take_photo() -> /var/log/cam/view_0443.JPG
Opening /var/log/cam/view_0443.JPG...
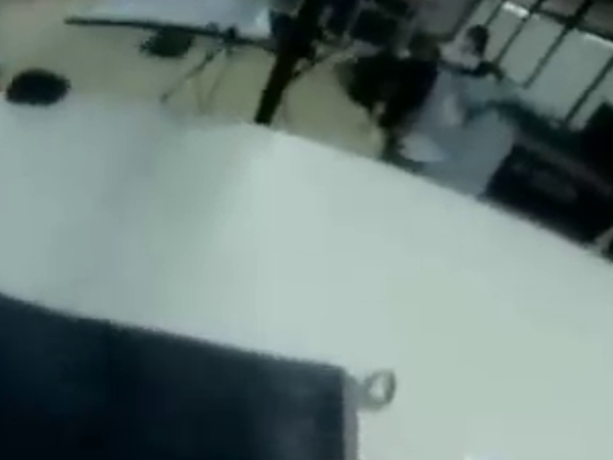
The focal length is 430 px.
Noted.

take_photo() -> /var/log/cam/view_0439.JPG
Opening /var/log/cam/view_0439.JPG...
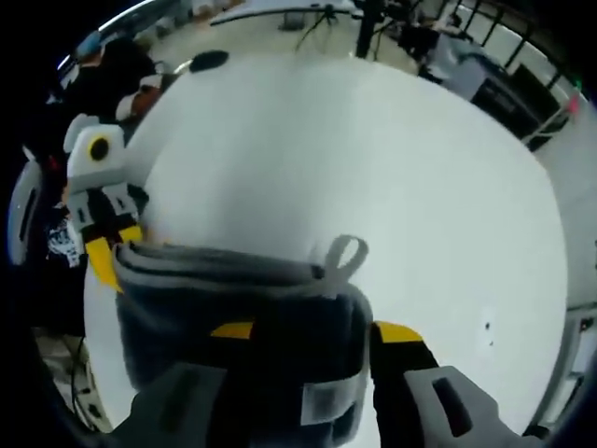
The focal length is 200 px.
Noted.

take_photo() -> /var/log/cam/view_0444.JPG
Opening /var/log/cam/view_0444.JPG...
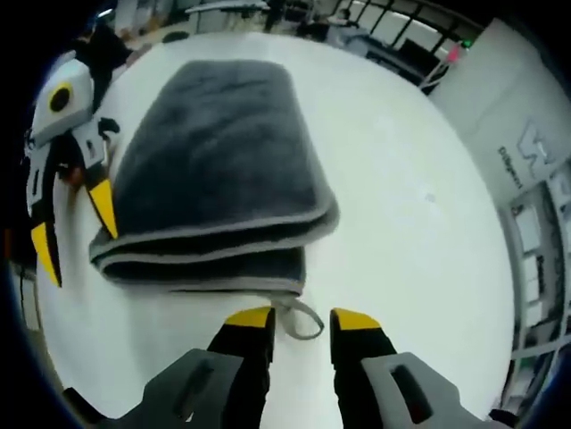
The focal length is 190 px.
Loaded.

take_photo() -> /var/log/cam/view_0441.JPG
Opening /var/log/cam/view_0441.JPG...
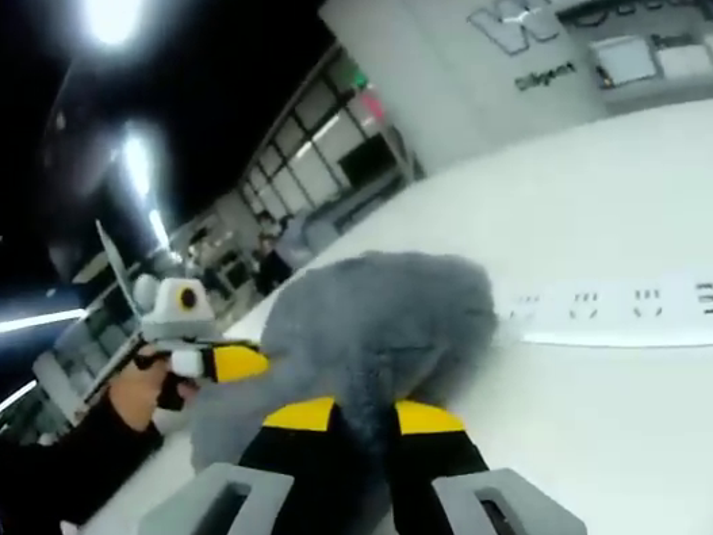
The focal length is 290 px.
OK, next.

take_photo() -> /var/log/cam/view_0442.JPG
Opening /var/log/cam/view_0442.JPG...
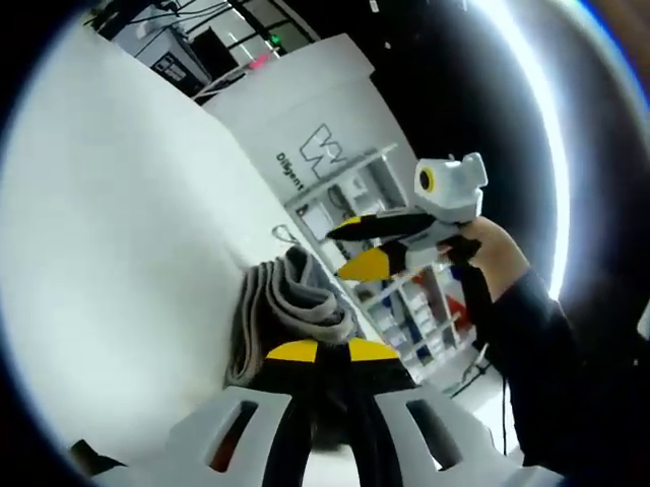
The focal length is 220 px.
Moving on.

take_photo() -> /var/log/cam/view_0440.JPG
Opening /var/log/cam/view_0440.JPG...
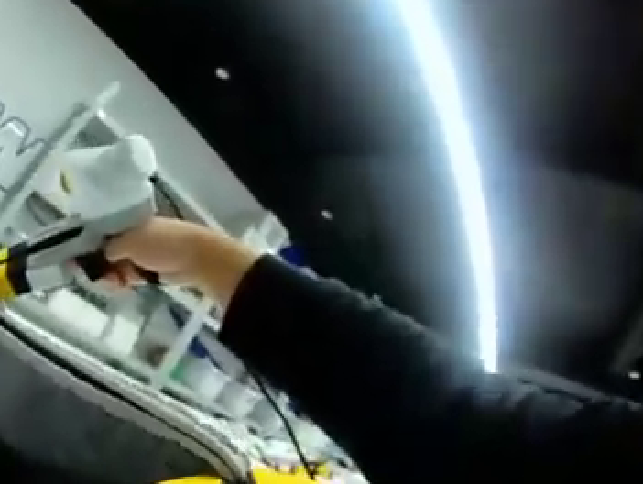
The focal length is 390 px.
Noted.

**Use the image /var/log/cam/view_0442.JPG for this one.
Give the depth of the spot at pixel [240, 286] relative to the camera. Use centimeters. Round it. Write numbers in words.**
Twenty centimetres.

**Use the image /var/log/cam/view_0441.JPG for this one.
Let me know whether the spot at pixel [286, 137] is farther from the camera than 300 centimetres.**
Yes.

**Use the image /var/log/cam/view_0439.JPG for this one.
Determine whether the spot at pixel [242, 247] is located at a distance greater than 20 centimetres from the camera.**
No.

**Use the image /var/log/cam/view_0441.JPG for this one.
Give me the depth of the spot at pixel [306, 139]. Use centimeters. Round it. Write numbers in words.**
Four hundred eleven centimetres.

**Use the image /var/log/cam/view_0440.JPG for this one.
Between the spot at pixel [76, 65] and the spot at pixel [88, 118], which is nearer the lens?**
The spot at pixel [88, 118].

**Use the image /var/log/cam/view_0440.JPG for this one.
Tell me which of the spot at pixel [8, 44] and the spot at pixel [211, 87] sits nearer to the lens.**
The spot at pixel [8, 44].

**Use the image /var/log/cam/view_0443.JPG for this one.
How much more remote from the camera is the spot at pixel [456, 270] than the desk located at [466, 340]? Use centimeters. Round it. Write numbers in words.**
Ten centimetres.

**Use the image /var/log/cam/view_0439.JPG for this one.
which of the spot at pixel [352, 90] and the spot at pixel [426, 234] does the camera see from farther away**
The spot at pixel [352, 90].

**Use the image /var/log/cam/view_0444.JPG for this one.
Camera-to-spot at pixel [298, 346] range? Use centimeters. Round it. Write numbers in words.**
Twelve centimetres.

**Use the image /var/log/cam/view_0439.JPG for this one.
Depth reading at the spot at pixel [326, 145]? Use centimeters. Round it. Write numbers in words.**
Twenty-one centimetres.

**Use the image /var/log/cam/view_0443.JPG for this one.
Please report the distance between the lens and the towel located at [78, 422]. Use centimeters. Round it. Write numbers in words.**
Twenty centimetres.

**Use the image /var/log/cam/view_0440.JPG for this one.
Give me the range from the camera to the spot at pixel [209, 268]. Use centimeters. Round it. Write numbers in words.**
Thirty-one centimetres.

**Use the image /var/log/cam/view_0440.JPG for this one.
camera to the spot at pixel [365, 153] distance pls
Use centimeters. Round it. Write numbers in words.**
Three hundred two centimetres.

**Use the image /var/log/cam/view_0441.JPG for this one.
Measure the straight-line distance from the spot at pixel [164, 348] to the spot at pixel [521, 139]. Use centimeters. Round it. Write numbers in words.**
Two hundred forty-four centimetres.

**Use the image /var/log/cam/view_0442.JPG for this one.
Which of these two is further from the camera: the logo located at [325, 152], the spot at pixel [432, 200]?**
The logo located at [325, 152].

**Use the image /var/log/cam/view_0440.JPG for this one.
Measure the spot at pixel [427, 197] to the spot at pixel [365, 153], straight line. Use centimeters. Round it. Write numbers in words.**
Sixty centimetres.

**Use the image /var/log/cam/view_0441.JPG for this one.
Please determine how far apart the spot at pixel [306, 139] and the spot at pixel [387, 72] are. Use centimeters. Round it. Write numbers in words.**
Two hundred thirty-one centimetres.

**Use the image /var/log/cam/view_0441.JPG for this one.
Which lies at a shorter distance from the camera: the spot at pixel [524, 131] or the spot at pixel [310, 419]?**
The spot at pixel [310, 419].

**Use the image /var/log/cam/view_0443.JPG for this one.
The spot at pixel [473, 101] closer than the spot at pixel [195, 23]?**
No.

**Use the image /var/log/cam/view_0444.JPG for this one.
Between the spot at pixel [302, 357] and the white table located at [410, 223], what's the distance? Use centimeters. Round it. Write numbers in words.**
Nineteen centimetres.

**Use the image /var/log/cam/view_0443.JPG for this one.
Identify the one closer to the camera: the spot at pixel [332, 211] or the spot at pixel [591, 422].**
The spot at pixel [591, 422].

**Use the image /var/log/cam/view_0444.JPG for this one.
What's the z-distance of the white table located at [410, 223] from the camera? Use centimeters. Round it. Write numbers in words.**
Twenty-one centimetres.

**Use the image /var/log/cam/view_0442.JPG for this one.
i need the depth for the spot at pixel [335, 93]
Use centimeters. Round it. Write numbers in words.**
Two hundred twenty-three centimetres.

